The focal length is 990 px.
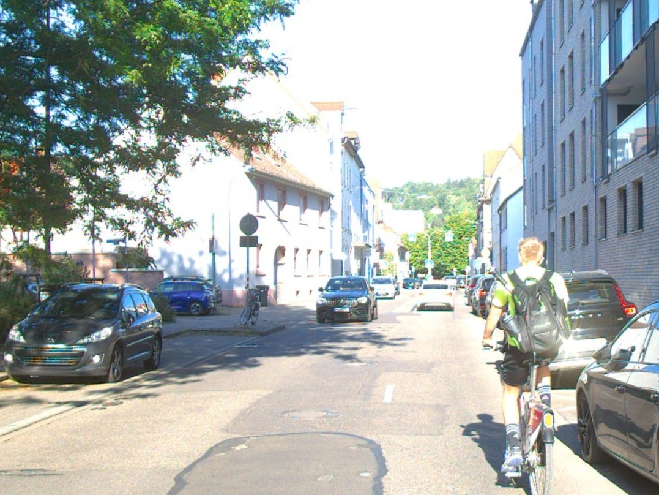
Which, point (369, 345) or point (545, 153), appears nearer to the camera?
point (369, 345)

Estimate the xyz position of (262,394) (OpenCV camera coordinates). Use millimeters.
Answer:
(-914, 1927, 13731)

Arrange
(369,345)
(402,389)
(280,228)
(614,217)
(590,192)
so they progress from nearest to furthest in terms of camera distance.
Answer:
(402,389) < (369,345) < (614,217) < (590,192) < (280,228)

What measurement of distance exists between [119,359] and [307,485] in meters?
9.40

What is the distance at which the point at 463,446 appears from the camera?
930 cm

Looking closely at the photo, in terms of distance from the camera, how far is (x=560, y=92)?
40283 millimetres

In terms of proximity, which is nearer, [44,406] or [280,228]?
[44,406]

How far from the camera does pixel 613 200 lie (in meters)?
28.1

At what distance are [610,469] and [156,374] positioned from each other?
423 inches

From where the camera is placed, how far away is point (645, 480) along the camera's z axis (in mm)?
7603

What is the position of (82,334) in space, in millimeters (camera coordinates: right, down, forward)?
(-3810, 1291, 15768)

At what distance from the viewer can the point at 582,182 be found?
34230 mm

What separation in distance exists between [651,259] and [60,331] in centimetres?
1382

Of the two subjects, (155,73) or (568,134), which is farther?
(568,134)

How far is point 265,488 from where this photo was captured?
747 centimetres

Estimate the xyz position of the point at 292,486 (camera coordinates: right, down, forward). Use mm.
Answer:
(-277, 1726, 7524)

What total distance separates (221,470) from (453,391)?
643cm

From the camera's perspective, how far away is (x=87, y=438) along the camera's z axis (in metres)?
10.3

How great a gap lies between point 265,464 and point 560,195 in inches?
1336

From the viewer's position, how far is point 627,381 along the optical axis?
641 cm

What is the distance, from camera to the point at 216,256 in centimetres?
5151

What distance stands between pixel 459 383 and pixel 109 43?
711 cm

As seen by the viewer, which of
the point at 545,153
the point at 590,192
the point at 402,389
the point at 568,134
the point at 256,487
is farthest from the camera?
the point at 545,153
